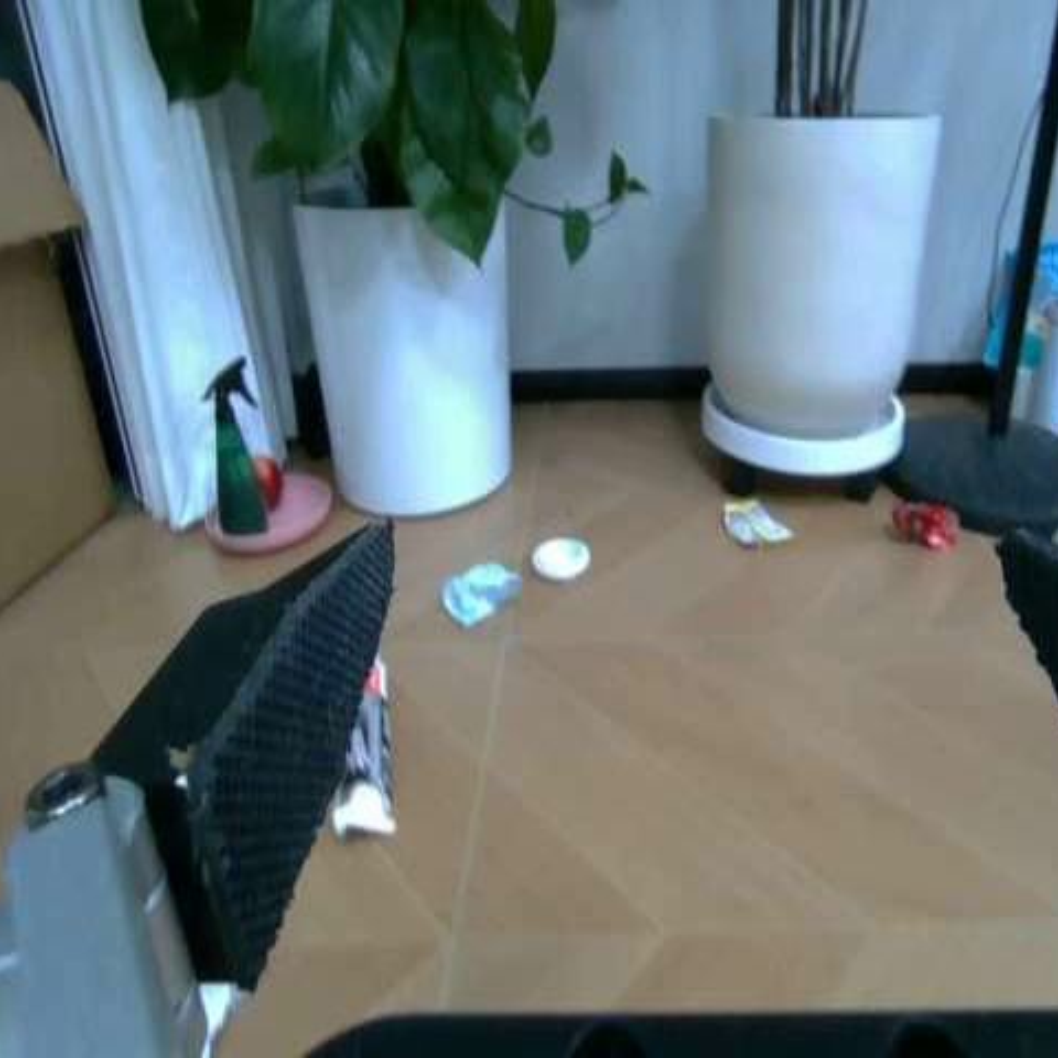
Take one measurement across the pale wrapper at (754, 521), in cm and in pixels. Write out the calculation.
Real span: about 10.5 cm
Opposite edges: (721, 521), (781, 521)
Span in the image = 781 - 721 = 60 px
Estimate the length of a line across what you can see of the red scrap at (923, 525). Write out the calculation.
Real span: about 10.6 cm
Opposite edges: (892, 519), (957, 532)
Span in the image = sqrt((957 - 892)^2 + (532 - 519)^2) = 66 px
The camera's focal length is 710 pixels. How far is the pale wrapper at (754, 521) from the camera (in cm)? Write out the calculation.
Depth = focal length * real span / span in the image = 710 * 10.5 / 60 = 124.2 cm
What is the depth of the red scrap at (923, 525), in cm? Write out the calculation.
Depth = focal length * real span / span in the image = 710 * 10.6 / 66 = 114.0 cm
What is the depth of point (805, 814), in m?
0.784
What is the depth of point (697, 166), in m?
1.629
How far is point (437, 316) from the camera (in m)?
1.214
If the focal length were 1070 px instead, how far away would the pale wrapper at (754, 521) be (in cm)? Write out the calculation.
Depth = focal length * real span / span in the image = 1070 * 10.5 / 60 = 187.2 cm
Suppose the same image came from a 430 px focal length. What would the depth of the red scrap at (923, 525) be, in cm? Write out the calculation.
Depth = focal length * real span / span in the image = 430 * 10.6 / 66 = 69.1 cm
